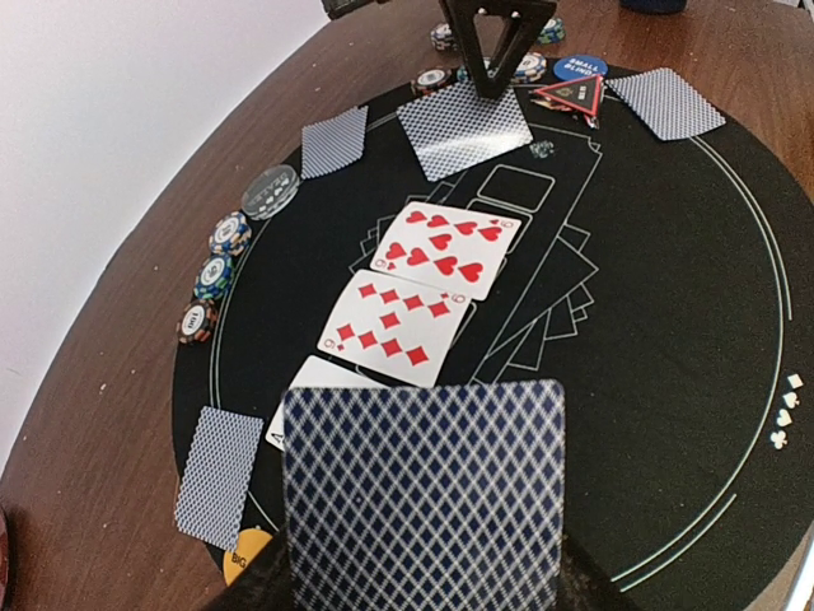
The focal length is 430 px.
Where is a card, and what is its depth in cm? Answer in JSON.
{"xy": [391, 325], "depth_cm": 25.4}
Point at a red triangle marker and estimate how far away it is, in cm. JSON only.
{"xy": [580, 94], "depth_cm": 28.6}
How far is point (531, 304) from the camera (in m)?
0.232
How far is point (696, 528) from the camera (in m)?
0.149
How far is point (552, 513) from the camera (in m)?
0.068
